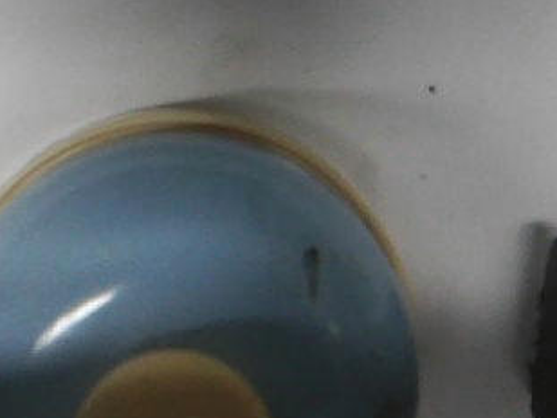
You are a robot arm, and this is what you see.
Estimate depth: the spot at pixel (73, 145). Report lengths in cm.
11.8 cm.
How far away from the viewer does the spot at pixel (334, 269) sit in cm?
I'd say 10.0 cm.
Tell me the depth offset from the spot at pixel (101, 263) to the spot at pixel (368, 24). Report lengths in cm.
Around 3.5 cm deeper.
